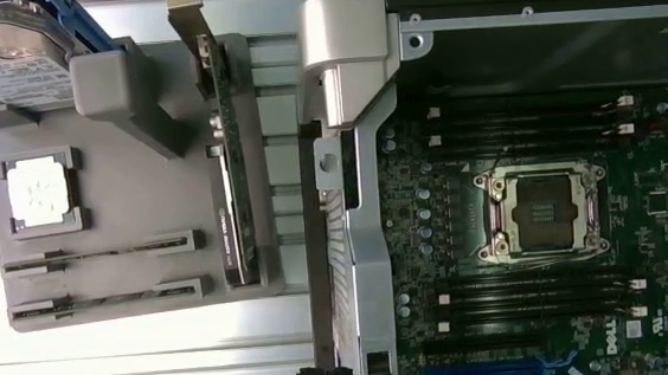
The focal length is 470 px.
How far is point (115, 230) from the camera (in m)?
0.361
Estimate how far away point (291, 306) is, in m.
0.369
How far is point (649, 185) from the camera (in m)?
0.357
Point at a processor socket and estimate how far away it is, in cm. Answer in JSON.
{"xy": [544, 219], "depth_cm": 35.3}
